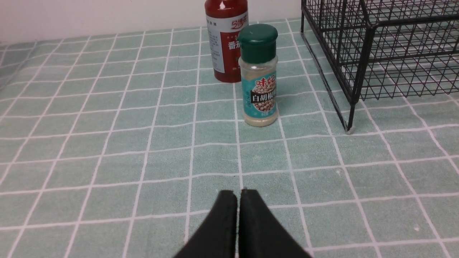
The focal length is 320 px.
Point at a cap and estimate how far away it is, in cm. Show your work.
Location: (257, 37)
Endpoints: (239, 43), (275, 43)
Size in the image = 275 − 239 = 36 px
True size ≈ 3.3 cm
Depth = focal length × true size ÷ size in the image = 320 × 3.3 ÷ 36 = 29.3 cm
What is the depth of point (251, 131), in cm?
35.1
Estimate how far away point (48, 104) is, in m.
0.418
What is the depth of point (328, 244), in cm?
24.9
